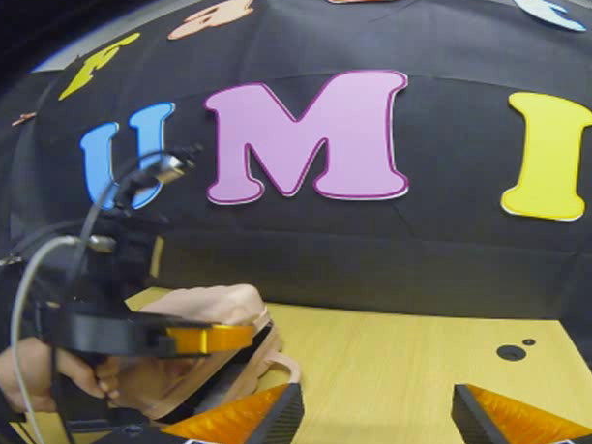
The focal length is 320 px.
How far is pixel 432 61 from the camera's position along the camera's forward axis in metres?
0.433

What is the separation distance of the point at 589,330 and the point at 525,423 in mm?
707

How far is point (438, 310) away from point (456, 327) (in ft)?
0.181

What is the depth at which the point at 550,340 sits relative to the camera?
1.317 feet

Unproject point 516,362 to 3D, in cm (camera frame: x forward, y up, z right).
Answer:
(37.5, -26.8, 37.5)

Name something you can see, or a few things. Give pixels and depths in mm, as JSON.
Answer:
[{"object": "table", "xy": [395, 378], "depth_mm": 404}]

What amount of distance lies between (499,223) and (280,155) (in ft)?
1.367

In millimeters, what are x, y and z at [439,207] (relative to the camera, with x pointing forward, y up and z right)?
(484, 35, 242)

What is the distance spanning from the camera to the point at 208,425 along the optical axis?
0.095 meters

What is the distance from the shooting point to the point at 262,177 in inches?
22.31

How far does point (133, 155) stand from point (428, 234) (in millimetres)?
686

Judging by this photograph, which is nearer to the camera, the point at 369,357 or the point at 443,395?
the point at 443,395

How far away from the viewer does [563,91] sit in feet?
1.169

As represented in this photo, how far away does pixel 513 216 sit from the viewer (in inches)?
17.37

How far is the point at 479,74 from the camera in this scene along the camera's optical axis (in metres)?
0.410

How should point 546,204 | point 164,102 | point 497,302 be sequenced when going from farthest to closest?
point 164,102
point 497,302
point 546,204

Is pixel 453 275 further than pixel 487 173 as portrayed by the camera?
Yes

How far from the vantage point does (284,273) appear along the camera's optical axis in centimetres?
63.3
